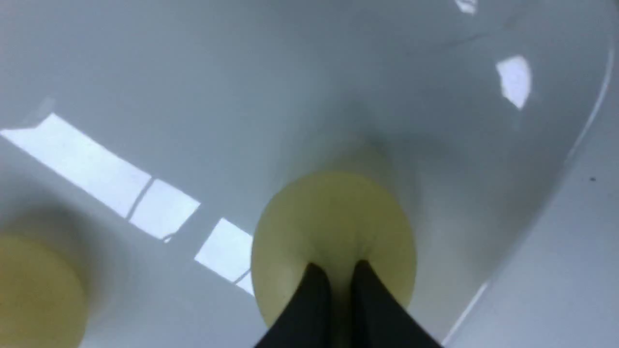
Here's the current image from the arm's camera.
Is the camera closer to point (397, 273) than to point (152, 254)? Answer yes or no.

Yes

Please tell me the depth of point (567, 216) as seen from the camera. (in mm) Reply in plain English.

That's 150 mm.

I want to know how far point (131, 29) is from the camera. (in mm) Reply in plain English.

Close to 146 mm.

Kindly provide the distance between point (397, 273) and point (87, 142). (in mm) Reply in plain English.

117 mm or so.

